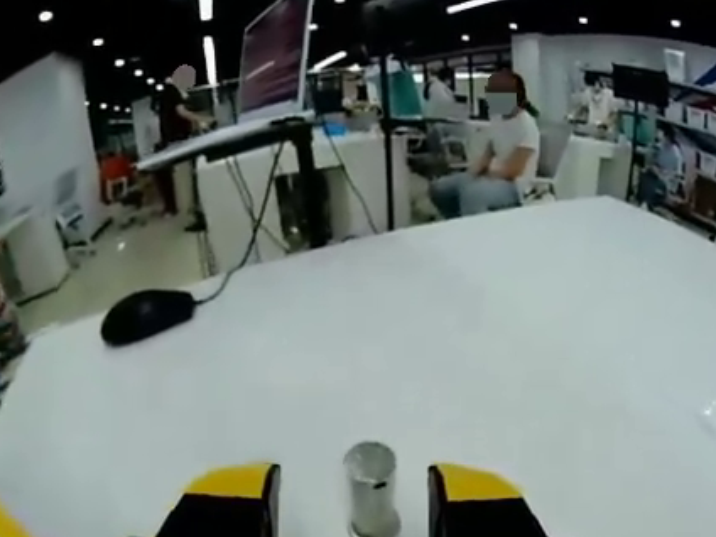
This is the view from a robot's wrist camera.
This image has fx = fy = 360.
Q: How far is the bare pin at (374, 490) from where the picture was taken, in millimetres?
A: 112 millimetres.
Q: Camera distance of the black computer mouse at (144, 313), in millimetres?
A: 311 millimetres.
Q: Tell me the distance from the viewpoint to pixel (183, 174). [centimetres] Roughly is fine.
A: 316 centimetres.
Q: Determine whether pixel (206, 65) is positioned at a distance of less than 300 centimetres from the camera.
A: No.
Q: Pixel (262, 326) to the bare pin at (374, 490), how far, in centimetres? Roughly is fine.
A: 23 centimetres.
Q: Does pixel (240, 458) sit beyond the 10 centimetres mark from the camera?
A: Yes.
